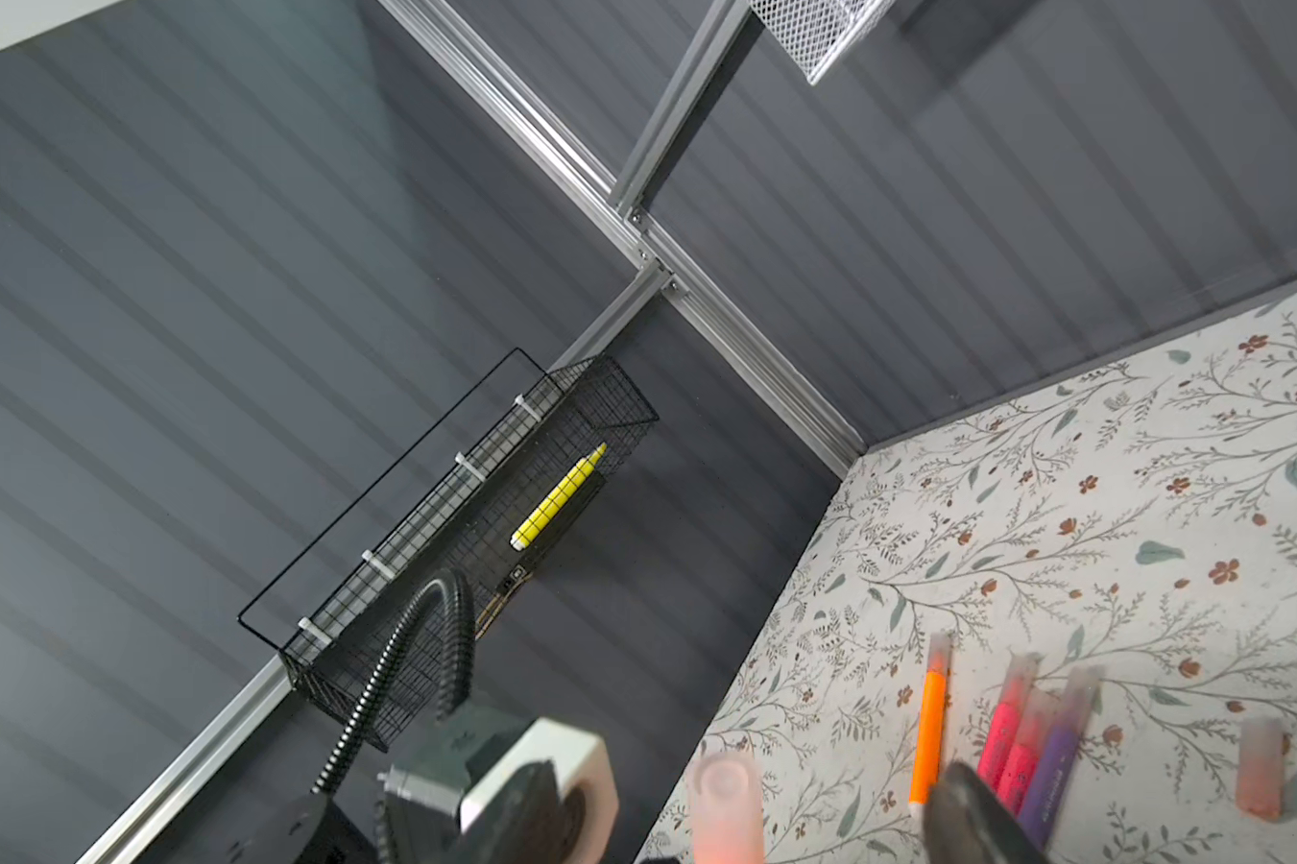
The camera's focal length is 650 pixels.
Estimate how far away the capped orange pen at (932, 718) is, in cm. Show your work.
Physical size ≈ 12.5 cm
Edges: (922, 805), (943, 632)
Size in pixels = √((943 - 922)² + (805 - 632)²) = 174 px
Distance = focal length · physical size / size in pixels = 650 · 12.5 / 174 = 46.7 cm
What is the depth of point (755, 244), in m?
0.807
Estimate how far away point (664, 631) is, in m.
0.775
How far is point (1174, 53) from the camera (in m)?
0.457
